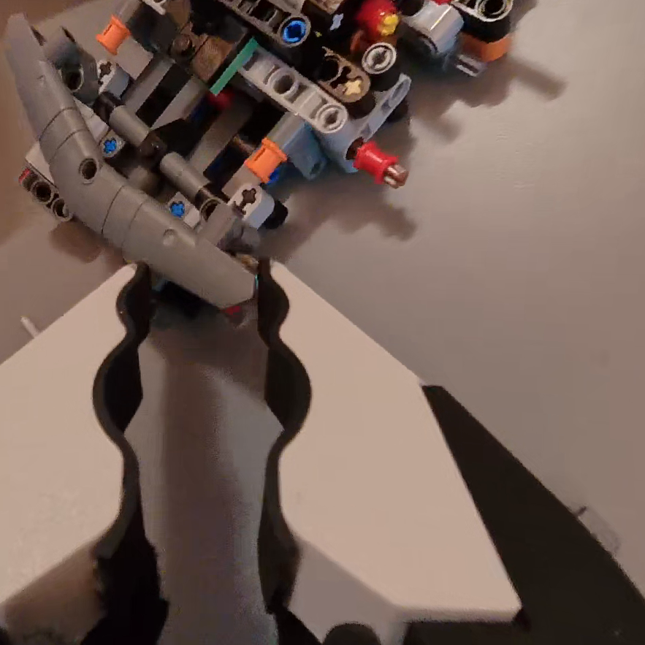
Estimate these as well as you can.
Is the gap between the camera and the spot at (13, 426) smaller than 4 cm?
no
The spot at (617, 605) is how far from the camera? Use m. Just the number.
0.071
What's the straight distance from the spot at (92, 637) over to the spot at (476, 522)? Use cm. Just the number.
13.7
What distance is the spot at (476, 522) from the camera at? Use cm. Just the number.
7.7
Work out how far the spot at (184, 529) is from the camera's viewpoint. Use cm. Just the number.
16.0
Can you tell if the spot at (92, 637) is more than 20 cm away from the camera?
no
